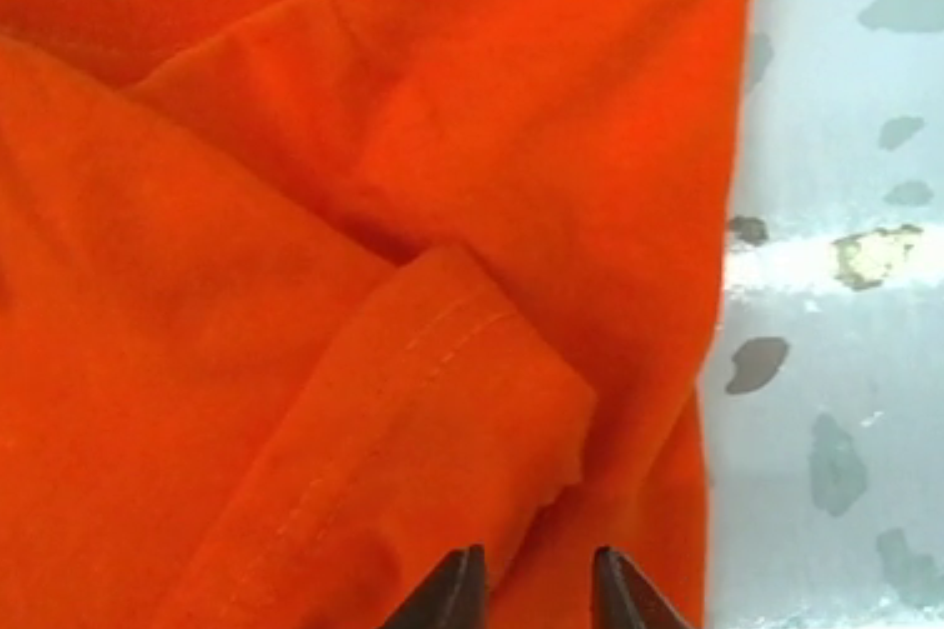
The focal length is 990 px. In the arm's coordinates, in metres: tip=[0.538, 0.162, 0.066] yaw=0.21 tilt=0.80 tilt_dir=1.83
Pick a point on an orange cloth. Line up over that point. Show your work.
Orange cloth: pixel (183, 293)
Where the gripper would land: (548, 534)
Gap right in the picture ~ -0.066 m
Gap up in the picture ~ 0.045 m
Picture right, in the arm's axes = (cos(yaw), sin(yaw)) = (cos(0.21), sin(0.21)) = (0.978, 0.208)
Picture up, in the arm's axes = (-sin(yaw), cos(yaw)) = (-0.208, 0.978)
Move = gap right * picture right + gap up * picture up = -0.066 * (0.978, 0.208) + 0.045 * (-0.208, 0.978) = (-0.074, 0.030) m
Goal = tip + move = (0.538, 0.162) + (-0.074, 0.030) = (0.464, 0.192) m
Length of the move = sqrt((-0.074)**2 + 0.030**2) = 0.080 m
Already lined up (within 0.02 m)? 0.080 >= 0.02, so no
